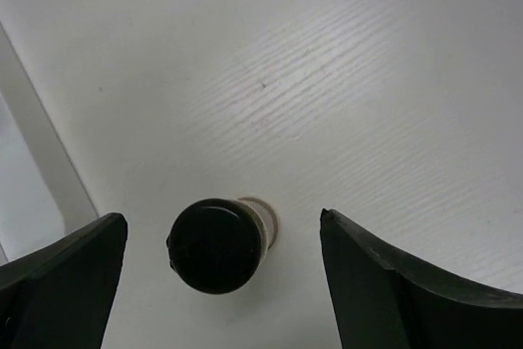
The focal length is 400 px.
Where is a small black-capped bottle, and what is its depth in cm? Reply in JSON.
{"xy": [219, 240], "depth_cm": 16.8}
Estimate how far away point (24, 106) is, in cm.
28.4
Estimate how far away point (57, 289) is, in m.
0.093
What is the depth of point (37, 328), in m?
0.083
